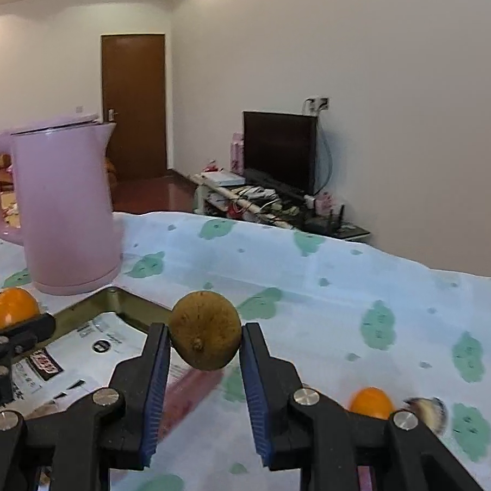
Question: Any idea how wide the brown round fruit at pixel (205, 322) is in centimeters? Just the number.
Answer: 2.4

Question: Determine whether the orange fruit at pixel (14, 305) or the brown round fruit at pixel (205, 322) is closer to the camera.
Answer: brown round fruit

